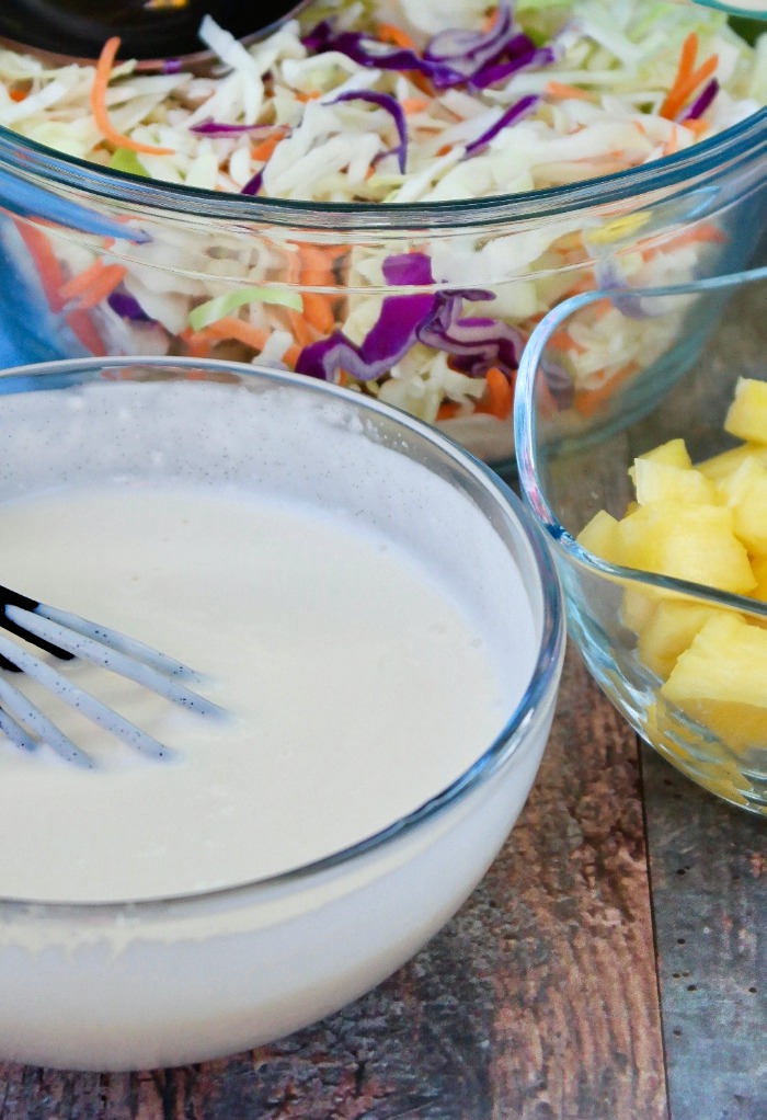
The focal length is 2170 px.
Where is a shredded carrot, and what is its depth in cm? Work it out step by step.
Pixel: (102, 104)
Opposite edges: (102, 48), (132, 150)
Span in the image = √((132 - 102)² + (150 - 48)²) = 106 px
Physical span ≈ 2.8 cm
Depth = focal length · physical span / span in the image = 2170 · 2.8 / 106 = 57.3 cm
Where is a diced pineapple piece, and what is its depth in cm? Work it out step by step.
Pixel: (685, 545)
Opposite edges: (618, 524), (751, 566)
Span in the image = √((751 - 618)² + (566 - 524)²) = 139 px
Physical span ≈ 3.0 cm
Depth = focal length · physical span / span in the image = 2170 · 3.0 / 139 = 46.8 cm
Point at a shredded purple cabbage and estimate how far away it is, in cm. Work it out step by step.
Pixel: (416, 327)
Opposite edges: (302, 350), (517, 332)
Span in the image = √((517 - 302)² + (350 - 332)²) = 216 px
Physical span ≈ 5.3 cm
Depth = focal length · physical span / span in the image = 2170 · 5.3 / 216 = 53.2 cm
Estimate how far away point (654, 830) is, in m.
0.482
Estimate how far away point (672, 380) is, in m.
0.557
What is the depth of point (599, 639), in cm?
47.6
